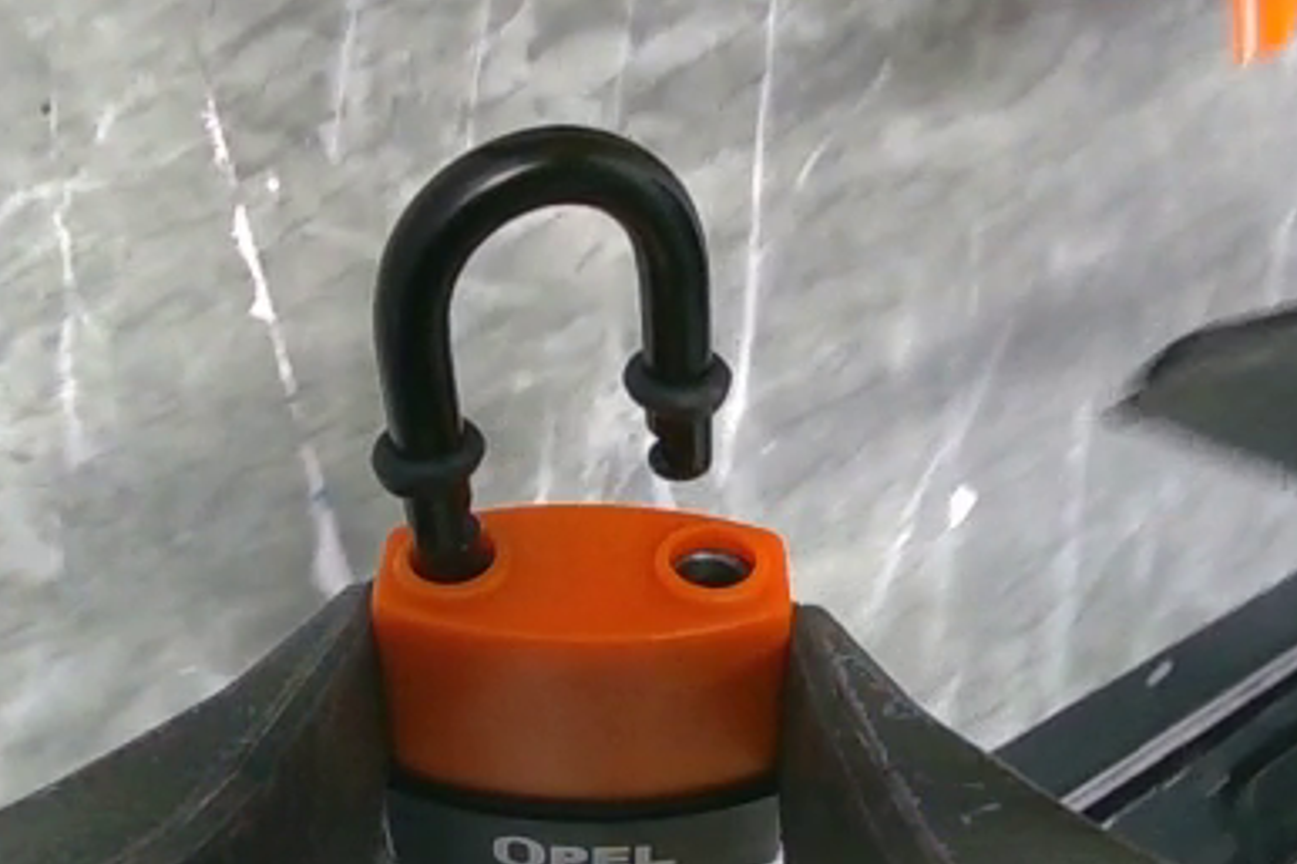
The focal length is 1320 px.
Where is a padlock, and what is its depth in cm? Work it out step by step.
Position in the image: (582, 660)
Edges: (387, 546), (760, 528)
Size in the image = sqrt((760 - 387)**2 + (546 - 528)**2) = 373 px
Real size ~ 3.8 cm
Distance from the camera = focal length * real size / size in the image = 1320 * 3.8 / 373 = 13.4 cm
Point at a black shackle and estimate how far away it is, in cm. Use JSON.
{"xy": [562, 166], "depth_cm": 10.9}
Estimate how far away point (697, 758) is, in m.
0.131
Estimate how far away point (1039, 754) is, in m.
0.391
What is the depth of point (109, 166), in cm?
24.5
